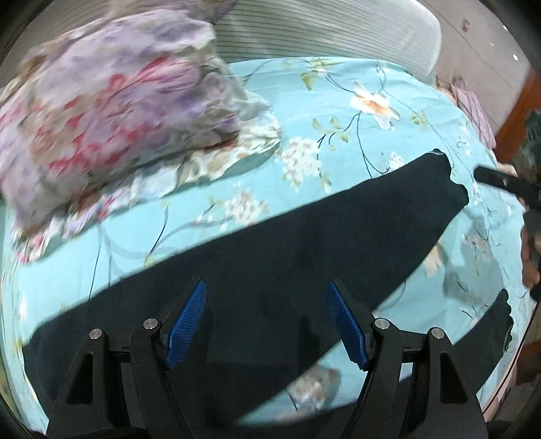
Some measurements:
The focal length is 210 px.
Depth of the flowered pillow at (112, 128) from the viewer? I need it in inches. Not visible? Then just say n/a. -> 6.3 in
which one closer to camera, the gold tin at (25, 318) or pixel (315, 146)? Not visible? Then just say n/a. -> n/a
